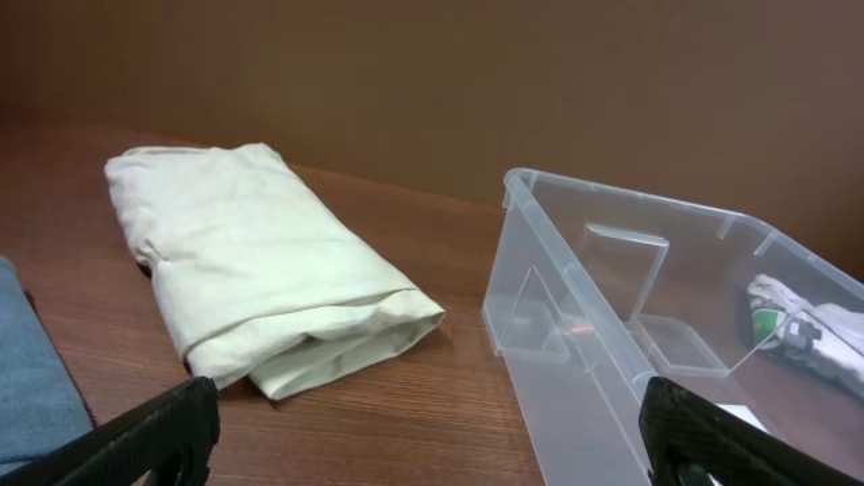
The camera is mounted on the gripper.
Input: Sweeping your eyes across from the right edge, would the white garment at <289, 308> be seen after or before the midpoint?
Output: after
Input: Which way should the container at <596, 289> slide to reach the farther side edge of the photo, right or left?
Output: left
Input: With col = 1 - int(2 * x / width), which index would the container at <596, 289> get, column 1 or column 0?
Output: column 0
